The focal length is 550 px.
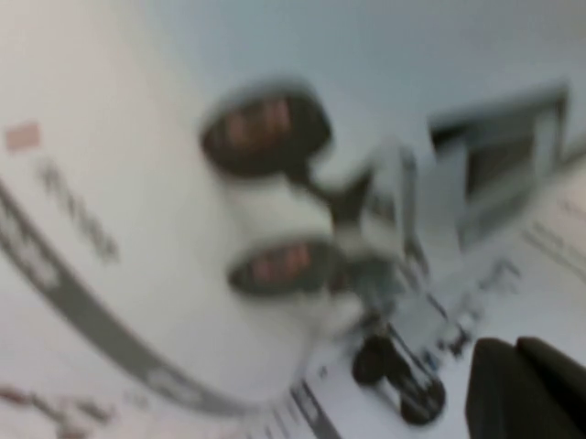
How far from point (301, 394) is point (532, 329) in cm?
9.1

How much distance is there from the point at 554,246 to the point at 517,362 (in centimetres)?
11.0

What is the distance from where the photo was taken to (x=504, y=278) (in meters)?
0.203

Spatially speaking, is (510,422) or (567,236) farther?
(567,236)

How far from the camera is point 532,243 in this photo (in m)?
0.203

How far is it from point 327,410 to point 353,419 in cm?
1.2

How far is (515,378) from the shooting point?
9.7 centimetres

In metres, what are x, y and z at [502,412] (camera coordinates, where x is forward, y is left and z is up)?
(0.091, -0.034, -0.029)

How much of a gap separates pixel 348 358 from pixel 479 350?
112 millimetres

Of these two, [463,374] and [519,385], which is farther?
[463,374]

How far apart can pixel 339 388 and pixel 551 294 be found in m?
0.084

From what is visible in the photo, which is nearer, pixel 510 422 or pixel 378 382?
pixel 510 422

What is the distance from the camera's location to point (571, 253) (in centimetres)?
19.3

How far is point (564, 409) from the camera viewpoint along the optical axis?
3.62 inches

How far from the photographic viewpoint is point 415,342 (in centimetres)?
20.9

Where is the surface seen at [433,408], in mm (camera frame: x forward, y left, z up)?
(194, -49, -61)

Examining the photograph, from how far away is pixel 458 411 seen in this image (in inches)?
7.45

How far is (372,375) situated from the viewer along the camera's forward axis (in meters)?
0.212

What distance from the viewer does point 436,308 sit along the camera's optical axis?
21.1 cm

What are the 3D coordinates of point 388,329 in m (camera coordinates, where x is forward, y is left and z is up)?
(0.217, -0.038, -0.038)
